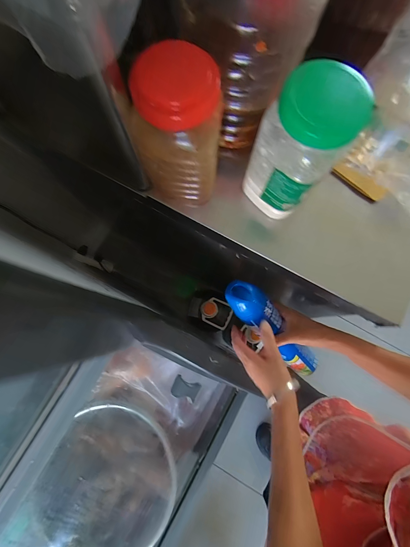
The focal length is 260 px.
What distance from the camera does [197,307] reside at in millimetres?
904

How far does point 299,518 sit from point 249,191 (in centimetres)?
42.8

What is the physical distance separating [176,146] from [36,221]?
32.68 inches

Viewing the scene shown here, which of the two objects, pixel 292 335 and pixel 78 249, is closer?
pixel 292 335

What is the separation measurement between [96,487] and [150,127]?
27.03 inches

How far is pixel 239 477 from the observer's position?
1.040 m

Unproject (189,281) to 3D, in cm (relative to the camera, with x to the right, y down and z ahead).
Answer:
(-6.5, 3.3, 107.4)

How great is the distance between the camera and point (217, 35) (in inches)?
11.09

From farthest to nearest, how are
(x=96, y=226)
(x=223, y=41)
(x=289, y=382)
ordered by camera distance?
(x=96, y=226) → (x=289, y=382) → (x=223, y=41)

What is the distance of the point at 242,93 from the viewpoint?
347 mm

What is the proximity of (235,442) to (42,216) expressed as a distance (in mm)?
1144

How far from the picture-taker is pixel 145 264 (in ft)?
3.649

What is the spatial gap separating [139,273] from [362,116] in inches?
39.13

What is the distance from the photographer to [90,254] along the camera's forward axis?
1053mm

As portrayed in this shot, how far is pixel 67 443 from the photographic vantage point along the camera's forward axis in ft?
1.919

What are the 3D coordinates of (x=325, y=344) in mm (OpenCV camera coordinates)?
(210, 124, 453)

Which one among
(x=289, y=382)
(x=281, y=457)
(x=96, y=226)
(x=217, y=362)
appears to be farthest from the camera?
(x=96, y=226)

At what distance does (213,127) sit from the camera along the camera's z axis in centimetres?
30.0

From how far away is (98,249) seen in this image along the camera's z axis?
41.78 inches

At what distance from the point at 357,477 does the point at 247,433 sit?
0.688m

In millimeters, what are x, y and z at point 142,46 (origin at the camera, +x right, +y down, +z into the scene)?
(-91, -331, 378)

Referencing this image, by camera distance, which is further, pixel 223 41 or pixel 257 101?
pixel 257 101

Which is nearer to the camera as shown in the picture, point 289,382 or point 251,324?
point 289,382
